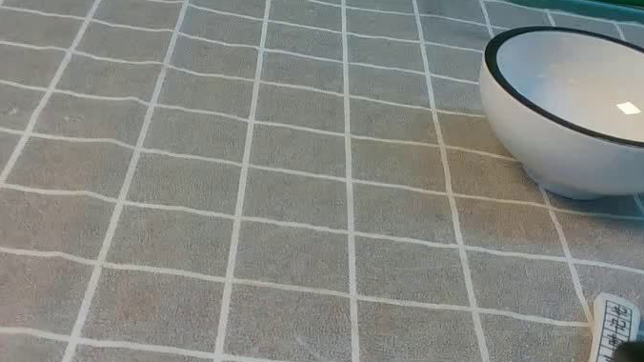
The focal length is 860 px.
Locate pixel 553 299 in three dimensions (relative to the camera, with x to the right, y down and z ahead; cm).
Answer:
(9.4, 4.8, 34.9)

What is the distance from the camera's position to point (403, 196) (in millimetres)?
390

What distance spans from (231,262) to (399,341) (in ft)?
0.239

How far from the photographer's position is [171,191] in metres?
0.368

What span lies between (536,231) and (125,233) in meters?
0.179

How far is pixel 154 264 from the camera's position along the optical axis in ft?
1.083

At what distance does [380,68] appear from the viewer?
1.611ft

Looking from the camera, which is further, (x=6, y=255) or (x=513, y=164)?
(x=513, y=164)

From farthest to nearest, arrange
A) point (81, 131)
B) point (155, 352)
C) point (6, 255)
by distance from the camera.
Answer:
1. point (81, 131)
2. point (6, 255)
3. point (155, 352)

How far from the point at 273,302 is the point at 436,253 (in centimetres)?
7.8

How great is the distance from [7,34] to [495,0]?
0.323 m

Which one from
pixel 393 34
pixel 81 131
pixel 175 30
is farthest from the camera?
pixel 393 34

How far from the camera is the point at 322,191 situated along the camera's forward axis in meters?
0.384

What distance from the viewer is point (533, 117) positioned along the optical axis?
0.367 m

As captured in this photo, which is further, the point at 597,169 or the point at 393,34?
the point at 393,34

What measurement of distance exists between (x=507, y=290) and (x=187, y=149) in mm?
157

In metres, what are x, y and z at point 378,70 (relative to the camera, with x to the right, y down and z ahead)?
(0.032, -0.063, 0.488)

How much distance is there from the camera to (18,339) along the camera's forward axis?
291 mm

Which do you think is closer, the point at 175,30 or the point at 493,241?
the point at 493,241

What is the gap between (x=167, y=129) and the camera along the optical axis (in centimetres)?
40.7

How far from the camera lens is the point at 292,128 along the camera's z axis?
423mm

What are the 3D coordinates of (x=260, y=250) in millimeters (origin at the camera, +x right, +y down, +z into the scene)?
(-25, 28, 346)

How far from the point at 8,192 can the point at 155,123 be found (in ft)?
0.269
